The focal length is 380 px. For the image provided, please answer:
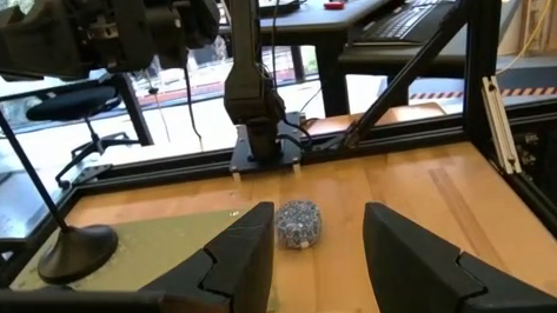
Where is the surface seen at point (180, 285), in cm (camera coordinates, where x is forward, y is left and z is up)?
(6.1, 1.6, -2.1)

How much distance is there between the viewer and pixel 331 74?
105.2 centimetres

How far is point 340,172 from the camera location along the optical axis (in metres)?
0.649

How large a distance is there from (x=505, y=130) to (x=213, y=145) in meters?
0.534

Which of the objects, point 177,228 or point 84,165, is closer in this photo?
point 177,228

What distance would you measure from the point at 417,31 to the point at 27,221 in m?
2.509

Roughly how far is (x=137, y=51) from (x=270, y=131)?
1.265 feet

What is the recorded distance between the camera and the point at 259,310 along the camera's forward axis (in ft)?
0.275

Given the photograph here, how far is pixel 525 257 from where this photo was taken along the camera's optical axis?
431 millimetres

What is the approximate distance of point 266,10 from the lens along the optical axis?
3.854 ft

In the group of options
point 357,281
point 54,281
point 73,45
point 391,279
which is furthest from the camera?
point 357,281

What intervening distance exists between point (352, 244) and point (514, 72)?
317.9 centimetres

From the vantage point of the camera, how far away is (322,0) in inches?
49.85

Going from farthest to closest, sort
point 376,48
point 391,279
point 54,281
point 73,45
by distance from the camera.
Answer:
point 376,48
point 54,281
point 73,45
point 391,279

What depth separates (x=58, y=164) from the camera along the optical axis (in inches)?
117.93

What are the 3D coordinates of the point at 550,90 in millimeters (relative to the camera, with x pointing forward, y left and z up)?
(2620, -1906, 466)

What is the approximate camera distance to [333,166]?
671mm

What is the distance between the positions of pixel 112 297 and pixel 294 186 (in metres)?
0.604

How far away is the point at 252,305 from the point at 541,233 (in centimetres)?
50.5

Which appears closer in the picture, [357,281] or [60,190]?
[357,281]

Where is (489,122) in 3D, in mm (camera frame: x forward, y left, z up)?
(614, -343, 55)

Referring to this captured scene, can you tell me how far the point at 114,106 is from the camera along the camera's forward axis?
8.949 ft
